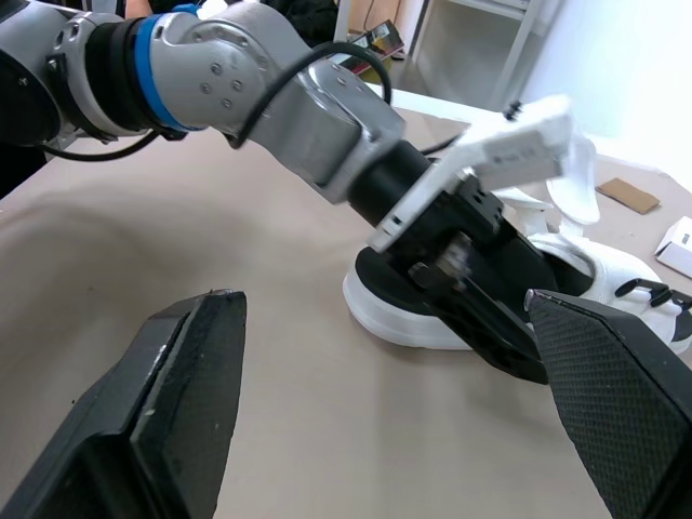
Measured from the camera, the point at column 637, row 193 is 0.579 m away.
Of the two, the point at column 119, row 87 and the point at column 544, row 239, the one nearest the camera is the point at column 119, row 87.
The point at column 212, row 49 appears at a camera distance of 0.198 m.
